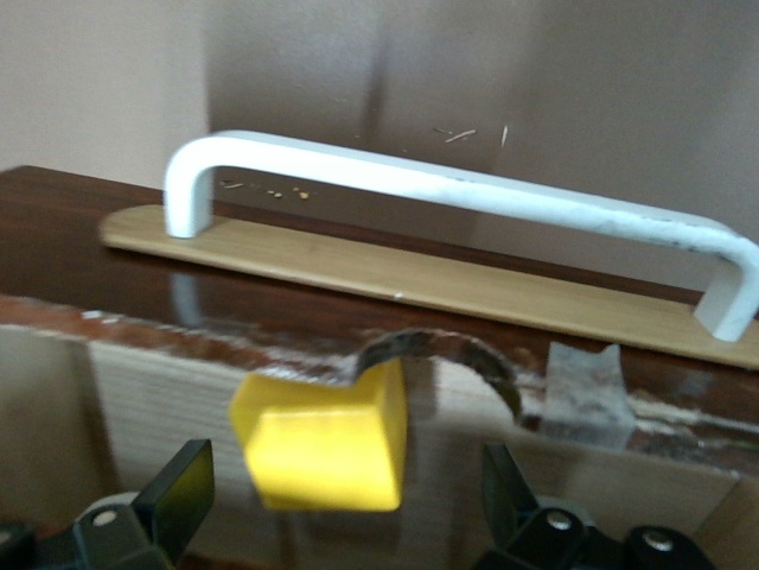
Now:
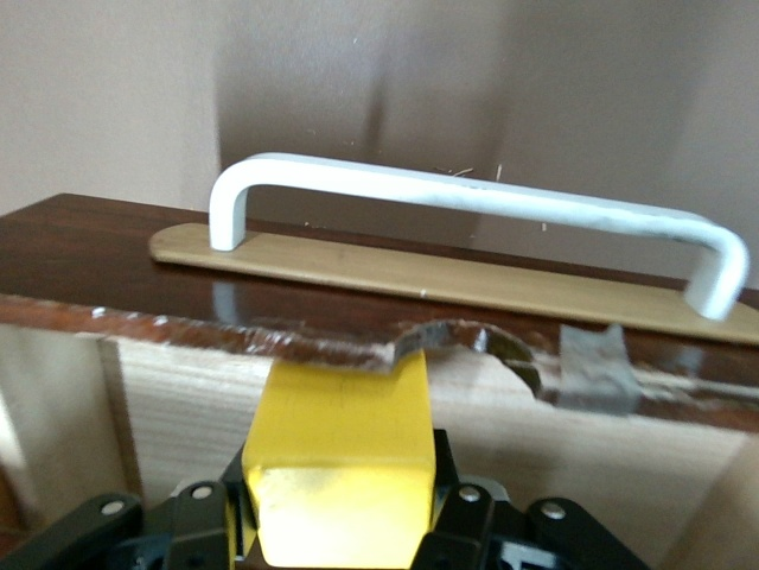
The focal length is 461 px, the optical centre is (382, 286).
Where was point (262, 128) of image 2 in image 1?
[257, 107]
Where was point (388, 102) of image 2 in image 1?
[390, 84]
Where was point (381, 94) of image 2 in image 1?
[383, 75]
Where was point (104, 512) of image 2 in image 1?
on the gripper
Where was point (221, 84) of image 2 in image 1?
[215, 58]
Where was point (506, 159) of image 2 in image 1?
[515, 151]
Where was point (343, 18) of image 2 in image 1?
out of view
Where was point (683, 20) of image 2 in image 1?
out of view
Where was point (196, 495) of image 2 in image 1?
on the gripper
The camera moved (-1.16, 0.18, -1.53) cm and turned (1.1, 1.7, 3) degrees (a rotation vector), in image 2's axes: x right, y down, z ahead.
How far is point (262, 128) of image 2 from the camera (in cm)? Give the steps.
In image 1: (257, 107)
Lens distortion: small
Corrected for the turn = (257, 107) rotated by (-1.1, -1.7, -3) degrees = (234, 123)
Parallax in x = 234 - 262 = -28 px
Pixels from centre = 234 - 382 = -148 px
Depth = (focal length * move right - pixels from centre * move ahead) / parallax = (461 * (-1.16) - (-148) * (-1.53)) / (-28) = (-534.76 - 226.44) / (-28) = -761.2 / (-28) = 27.2 cm
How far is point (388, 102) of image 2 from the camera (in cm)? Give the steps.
In image 1: (390, 84)
Lens distortion: small
Corrected for the turn = (390, 84) rotated by (-1.1, -1.7, -3) degrees = (366, 95)
Parallax in x = 366 - 388 = -22 px
Pixels from centre = 366 - 382 = -16 px
Depth = (focal length * move right - pixels from centre * move ahead) / parallax = (461 * (-1.16) - (-16) * (-1.53)) / (-22) = (-534.76 - 24.48) / (-22) = -559.24 / (-22) = 25.4 cm
